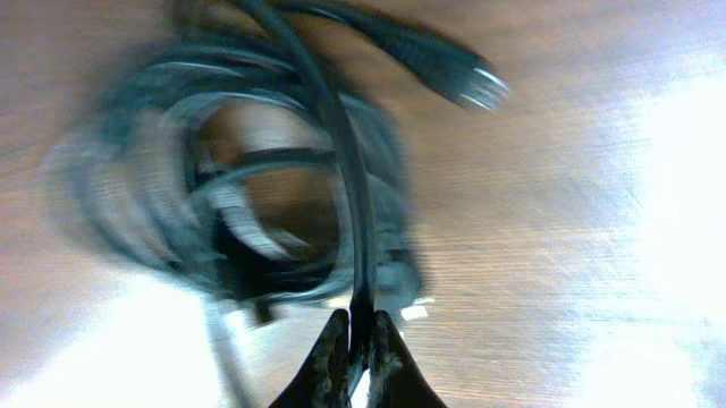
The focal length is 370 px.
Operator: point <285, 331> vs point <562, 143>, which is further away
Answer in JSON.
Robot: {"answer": "point <285, 331>"}
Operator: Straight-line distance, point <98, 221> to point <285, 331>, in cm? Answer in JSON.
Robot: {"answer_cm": 11.9}
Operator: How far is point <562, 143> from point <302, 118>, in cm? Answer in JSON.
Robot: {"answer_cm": 9.1}
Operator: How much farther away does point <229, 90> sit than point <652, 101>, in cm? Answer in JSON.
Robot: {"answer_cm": 3.2}
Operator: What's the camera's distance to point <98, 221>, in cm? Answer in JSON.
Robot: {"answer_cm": 19.9}
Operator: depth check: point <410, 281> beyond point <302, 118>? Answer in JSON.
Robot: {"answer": true}
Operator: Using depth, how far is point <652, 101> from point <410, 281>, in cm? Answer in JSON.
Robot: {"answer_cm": 10.7}
